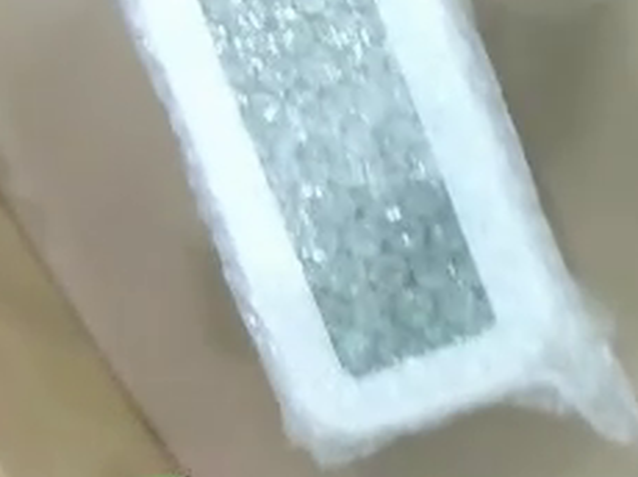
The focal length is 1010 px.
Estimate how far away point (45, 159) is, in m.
0.30
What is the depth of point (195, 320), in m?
0.31
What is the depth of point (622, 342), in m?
0.30
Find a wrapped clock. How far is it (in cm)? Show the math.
Location: (350, 181)
Opposite edges: (205, 220), (503, 107)
Apparent size = sqrt((503 - 205)**2 + (220 - 107)**2) = 319 px
Physical size ~ 7.9 cm
Depth = focal length * physical size / apparent size = 1010 * 7.9 / 319 = 25.0 cm
